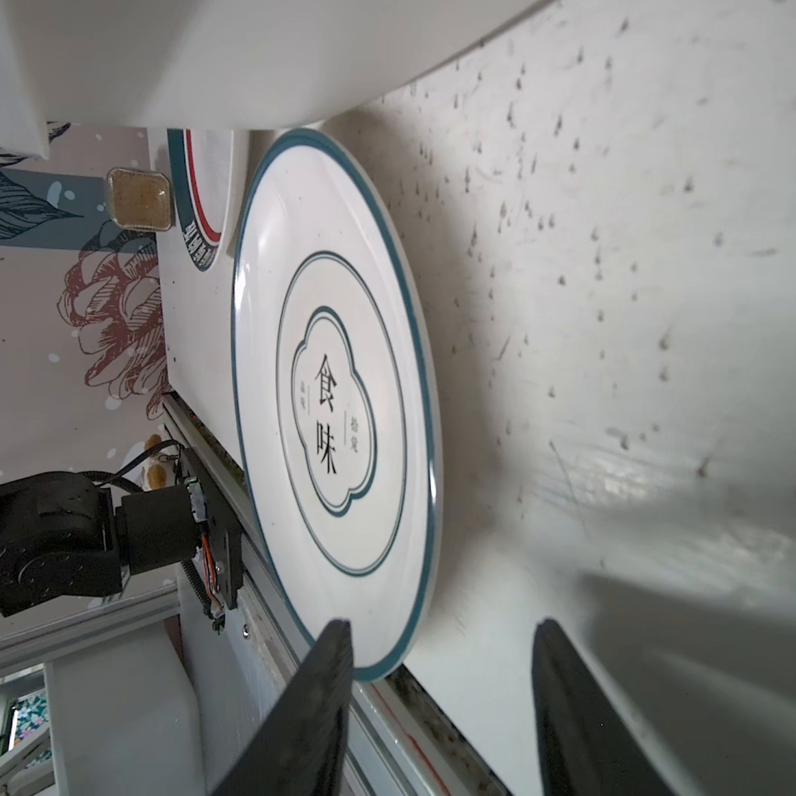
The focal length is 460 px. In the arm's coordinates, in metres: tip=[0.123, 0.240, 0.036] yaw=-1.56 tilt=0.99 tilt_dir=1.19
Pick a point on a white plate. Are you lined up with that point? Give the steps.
White plate: at (336, 404)
Spot straight below the gripper: (533, 598)
Error right in the picture ≈ -0.094 m
Error up in the picture ≈ 0.031 m
Picture right, in the arm's axes = (cos(yaw), sin(yaw)) = (cos(-1.56), sin(-1.56)) = (0.011, -1.000)
Picture up, in the arm's axes = (-sin(yaw), cos(yaw)) = (1.000, 0.011)
Move = error right × picture right + error up × picture up = -0.094 × (0.011, -1.000) + 0.031 × (1.000, 0.011) = (0.030, 0.094) m
Target = tip + move = (0.123, 0.240) + (0.030, 0.094) = (0.153, 0.334) m
Length of the move = √(0.030² + 0.094²) = 0.099 m
Lined up (within 0.02 m)? 0.099 ≥ 0.02, so no
